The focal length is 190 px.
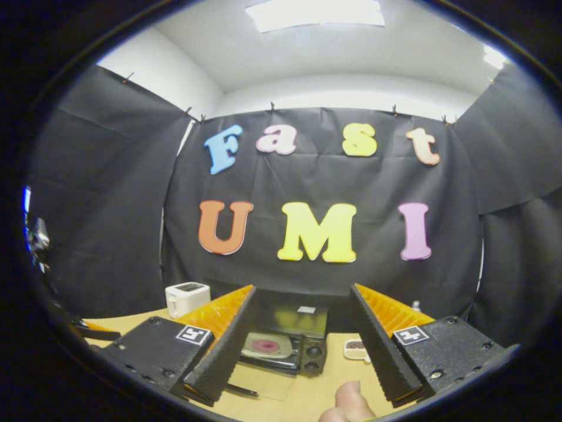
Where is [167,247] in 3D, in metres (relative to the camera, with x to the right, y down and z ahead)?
(-0.615, 0.215, 0.864)

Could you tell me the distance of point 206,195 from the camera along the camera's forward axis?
0.951 meters

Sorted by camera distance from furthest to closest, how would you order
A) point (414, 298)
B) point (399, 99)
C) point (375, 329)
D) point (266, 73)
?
point (266, 73) > point (399, 99) > point (414, 298) > point (375, 329)

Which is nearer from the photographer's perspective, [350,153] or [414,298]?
[414,298]

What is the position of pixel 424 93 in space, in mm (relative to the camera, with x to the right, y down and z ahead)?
(1274, -1275, 1016)

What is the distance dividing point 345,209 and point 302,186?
241mm

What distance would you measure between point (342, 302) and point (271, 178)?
758 millimetres

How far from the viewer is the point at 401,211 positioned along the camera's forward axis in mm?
737

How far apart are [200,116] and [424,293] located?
1.885m

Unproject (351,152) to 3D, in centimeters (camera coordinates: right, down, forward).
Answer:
(36.2, -35.4, 89.4)

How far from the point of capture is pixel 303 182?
36.11 inches

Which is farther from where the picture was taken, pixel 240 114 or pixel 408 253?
pixel 240 114

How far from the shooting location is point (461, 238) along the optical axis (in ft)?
1.900

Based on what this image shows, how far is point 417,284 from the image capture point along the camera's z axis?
2.023 ft

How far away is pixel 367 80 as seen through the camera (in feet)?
4.083

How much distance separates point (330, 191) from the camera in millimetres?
874

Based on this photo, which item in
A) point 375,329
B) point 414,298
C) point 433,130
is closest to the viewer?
point 375,329

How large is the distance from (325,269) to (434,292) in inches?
21.83

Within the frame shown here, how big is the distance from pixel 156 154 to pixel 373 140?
1294 millimetres

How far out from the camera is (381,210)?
77.2 cm

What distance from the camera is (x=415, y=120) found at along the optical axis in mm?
827

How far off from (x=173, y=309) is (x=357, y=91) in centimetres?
204.2
